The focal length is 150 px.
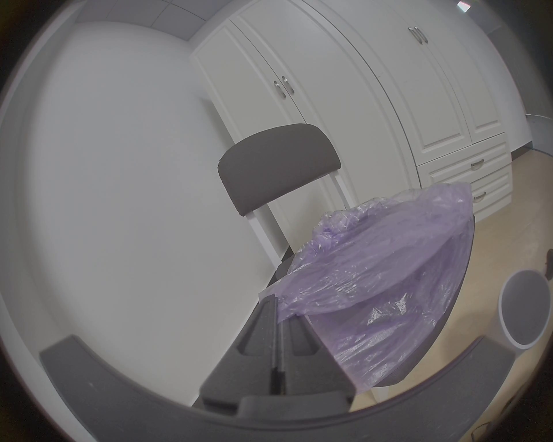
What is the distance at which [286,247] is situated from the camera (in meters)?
1.26

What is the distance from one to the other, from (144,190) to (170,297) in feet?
1.43

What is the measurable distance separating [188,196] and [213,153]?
0.41m

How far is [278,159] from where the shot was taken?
1.357 ft

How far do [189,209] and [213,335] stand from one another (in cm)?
60.4

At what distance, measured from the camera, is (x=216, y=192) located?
85.1cm

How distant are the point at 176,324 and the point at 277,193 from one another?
62.3cm

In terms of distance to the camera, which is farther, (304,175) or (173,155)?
(173,155)

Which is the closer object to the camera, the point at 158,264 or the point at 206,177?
the point at 158,264

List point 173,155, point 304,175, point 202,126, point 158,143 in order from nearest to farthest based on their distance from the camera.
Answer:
point 304,175, point 158,143, point 173,155, point 202,126

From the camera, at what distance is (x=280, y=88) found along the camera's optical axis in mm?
574

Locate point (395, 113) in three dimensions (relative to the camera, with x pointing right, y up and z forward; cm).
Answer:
(52.3, 47.5, 45.1)

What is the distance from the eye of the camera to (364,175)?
0.62 meters

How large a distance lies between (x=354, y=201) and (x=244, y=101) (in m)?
0.79

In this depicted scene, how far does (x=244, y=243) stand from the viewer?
0.91m

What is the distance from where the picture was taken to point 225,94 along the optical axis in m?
0.68

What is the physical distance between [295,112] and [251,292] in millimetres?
989

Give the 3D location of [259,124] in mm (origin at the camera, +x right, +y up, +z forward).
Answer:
(-88, 509, 694)

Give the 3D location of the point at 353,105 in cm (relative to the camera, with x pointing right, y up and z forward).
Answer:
(34.0, 51.5, 50.8)

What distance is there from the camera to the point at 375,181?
0.61 metres

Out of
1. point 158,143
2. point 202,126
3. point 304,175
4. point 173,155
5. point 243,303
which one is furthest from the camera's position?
point 202,126

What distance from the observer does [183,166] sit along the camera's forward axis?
0.70m

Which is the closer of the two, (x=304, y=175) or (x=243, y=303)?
(x=304, y=175)
